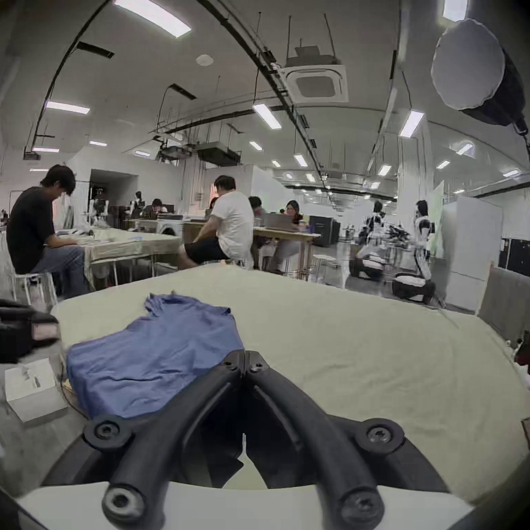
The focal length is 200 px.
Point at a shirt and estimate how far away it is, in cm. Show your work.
Position in the image: (233, 208)
Opposite edges: (227, 192), (243, 257)
Apparent span = √((243 − 227)² + (257 − 192)²) = 67 px
True span ≈ 63.7 cm
Distance = focal length × true span ÷ apparent span = 200 × 63.7 ÷ 67 = 190.1 cm
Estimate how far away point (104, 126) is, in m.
4.332
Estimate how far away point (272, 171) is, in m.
8.081
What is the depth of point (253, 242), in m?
2.912
